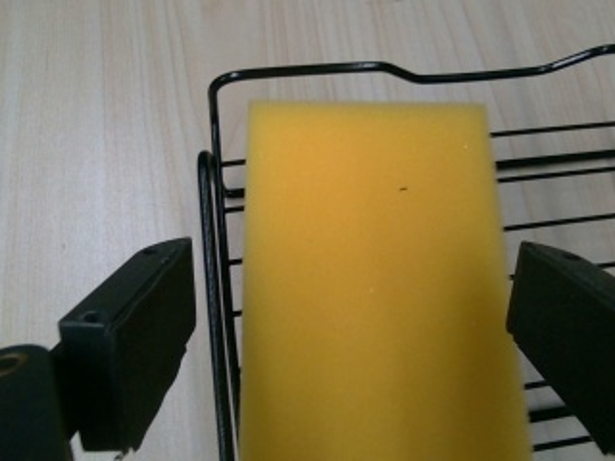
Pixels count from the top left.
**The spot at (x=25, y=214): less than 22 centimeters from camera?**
yes

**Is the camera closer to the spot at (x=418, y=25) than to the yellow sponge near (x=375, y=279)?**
no

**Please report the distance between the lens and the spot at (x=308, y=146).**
11.7 centimeters

